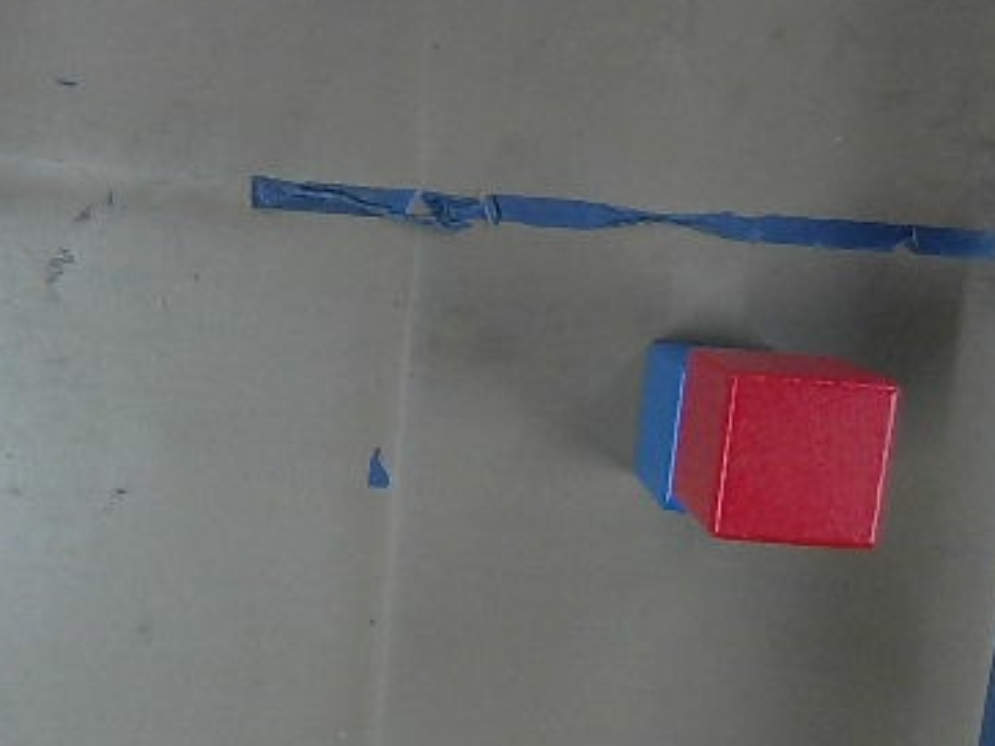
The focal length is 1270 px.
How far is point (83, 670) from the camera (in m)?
0.470
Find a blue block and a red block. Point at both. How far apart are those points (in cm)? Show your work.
Blue block: at (667, 363), depth ≈ 42.8 cm
Red block: at (788, 434), depth ≈ 36.5 cm
Difference in the image plane ≈ 3.1 cm
Depth difference = 42.8 - 36.5 = 6.3 cm
Total distance = √(difference in the image plane² + depth difference²) = √(3.1² + 6.3²) = 7.0 cm
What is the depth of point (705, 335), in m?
0.455
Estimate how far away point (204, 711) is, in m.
0.474
